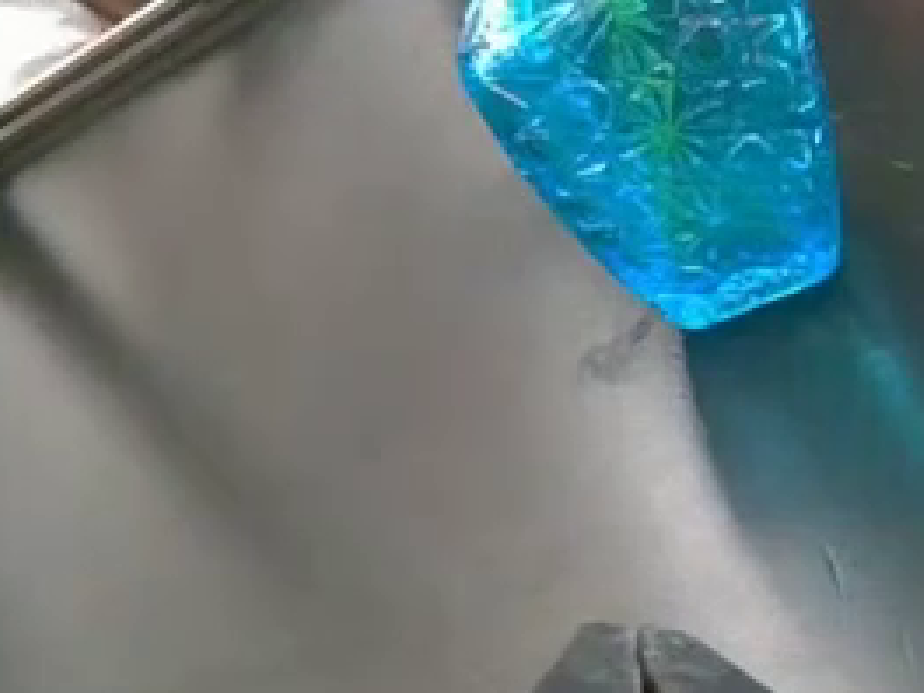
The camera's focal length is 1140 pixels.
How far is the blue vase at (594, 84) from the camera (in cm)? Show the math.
Actual size ≈ 6.9 cm
Edge pixels: (470, 97), (818, 62)
Size in pixels = √((818 - 470)² + (97 - 62)²) = 350 px
Distance from the camera = focal length · actual size / size in pixels = 1140 · 6.9 / 350 = 22.5 cm
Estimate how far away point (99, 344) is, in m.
0.456
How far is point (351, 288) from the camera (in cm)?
38.9
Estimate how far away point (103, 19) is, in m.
0.722
